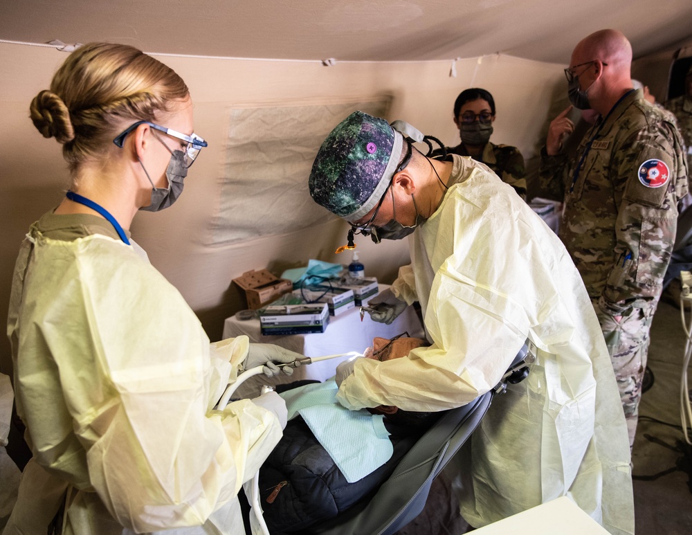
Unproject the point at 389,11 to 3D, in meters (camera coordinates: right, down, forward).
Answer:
(0.16, -0.91, 1.64)

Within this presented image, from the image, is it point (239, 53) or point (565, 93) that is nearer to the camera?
point (239, 53)

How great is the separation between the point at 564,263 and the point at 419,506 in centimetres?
83

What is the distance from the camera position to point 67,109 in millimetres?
965

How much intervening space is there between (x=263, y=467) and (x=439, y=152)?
1189mm

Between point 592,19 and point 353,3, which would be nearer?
point 353,3

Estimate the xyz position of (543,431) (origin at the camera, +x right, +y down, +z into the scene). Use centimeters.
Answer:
(58, 48, 135)

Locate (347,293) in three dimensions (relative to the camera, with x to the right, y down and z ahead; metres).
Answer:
(0.01, 0.13, 2.29)

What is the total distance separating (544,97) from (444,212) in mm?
3040

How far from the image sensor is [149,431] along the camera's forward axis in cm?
84

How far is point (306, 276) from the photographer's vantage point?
2553mm

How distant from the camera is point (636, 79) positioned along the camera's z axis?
14.5 ft

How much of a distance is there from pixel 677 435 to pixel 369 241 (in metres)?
2.02

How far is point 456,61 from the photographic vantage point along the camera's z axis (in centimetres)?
274

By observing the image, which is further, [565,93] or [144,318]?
[565,93]

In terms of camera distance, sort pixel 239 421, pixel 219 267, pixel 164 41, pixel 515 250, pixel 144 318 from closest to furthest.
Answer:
pixel 144 318 → pixel 239 421 → pixel 515 250 → pixel 164 41 → pixel 219 267

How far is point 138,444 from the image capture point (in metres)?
0.84

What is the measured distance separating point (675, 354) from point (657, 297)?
1.76 metres

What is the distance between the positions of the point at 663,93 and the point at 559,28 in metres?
2.01

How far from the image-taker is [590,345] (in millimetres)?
1441

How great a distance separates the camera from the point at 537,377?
1.36 metres

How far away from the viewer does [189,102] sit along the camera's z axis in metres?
1.12

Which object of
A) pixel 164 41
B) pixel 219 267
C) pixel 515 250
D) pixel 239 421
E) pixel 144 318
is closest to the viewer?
pixel 144 318
